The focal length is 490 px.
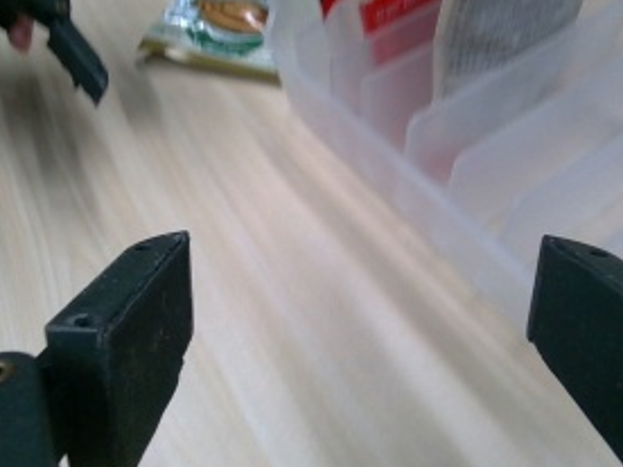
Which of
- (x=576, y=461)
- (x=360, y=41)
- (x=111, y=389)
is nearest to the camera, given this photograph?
(x=111, y=389)

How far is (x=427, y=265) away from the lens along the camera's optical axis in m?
0.216

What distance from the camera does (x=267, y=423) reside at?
0.187 m

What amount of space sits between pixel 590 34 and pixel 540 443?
17.3cm

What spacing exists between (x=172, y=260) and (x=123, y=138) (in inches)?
8.98

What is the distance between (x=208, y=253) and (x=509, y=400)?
143mm

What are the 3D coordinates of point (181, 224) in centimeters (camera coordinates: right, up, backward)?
(-6.5, 0.5, -24.6)

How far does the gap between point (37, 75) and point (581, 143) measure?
34.3 centimetres

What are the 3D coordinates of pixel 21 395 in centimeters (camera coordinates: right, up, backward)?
(-3.4, -1.9, -5.8)

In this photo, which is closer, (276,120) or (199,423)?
(199,423)

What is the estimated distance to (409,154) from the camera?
0.190 metres

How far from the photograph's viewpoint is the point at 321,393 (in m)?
0.190

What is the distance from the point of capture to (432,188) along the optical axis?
0.181m

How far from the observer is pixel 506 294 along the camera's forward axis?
0.592 feet

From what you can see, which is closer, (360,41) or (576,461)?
(576,461)

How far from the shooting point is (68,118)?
30.6 centimetres

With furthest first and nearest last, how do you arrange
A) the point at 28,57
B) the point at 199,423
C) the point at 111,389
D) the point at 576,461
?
the point at 28,57, the point at 199,423, the point at 576,461, the point at 111,389

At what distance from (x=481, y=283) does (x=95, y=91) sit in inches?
8.36

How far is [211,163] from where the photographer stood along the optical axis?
0.268 m

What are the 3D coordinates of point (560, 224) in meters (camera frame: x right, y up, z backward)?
(0.111, 0.004, -0.217)

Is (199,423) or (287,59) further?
(287,59)

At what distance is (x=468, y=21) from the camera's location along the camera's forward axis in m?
0.171

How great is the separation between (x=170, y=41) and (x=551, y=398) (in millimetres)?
290
